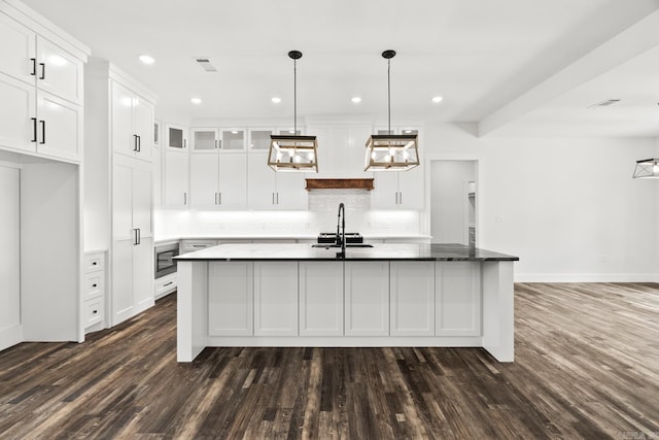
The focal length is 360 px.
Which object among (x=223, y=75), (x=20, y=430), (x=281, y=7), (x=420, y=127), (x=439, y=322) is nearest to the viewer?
(x=20, y=430)

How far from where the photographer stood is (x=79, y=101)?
3.58 meters

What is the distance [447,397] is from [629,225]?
626 centimetres

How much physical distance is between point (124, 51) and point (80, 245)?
1.99 metres

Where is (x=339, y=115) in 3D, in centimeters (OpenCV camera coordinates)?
(16, -169, 589)

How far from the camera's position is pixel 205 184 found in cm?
619

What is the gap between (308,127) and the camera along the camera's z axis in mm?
5984

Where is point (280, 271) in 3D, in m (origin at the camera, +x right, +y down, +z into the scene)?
(-0.46, 0.48, 3.40)

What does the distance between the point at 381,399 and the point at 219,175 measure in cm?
477

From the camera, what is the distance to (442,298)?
3.40 m

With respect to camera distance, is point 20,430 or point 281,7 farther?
point 281,7

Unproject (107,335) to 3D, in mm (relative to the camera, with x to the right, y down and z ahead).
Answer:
(-2313, 1202, 3791)

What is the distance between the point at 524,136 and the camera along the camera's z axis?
20.9ft

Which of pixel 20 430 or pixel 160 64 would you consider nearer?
pixel 20 430

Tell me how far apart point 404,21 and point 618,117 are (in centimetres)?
414

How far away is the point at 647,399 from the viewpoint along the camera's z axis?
2.47 meters

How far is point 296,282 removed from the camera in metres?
3.41

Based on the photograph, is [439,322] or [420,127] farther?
[420,127]

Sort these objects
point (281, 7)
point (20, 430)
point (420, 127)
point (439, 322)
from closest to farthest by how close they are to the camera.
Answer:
point (20, 430)
point (281, 7)
point (439, 322)
point (420, 127)

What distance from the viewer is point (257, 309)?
3.42 meters

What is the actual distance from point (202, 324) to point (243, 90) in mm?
2992

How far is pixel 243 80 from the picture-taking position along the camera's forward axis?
4402 millimetres

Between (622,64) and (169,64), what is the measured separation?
14.6ft
